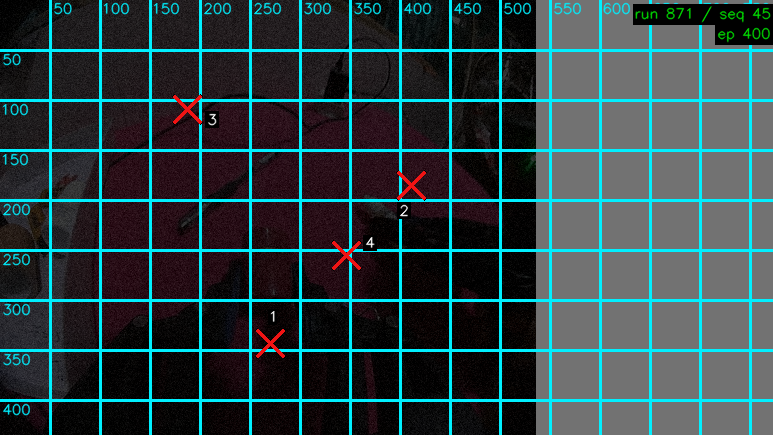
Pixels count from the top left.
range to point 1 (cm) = 11
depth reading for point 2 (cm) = 23
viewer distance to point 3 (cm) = 31
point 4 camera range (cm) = 15
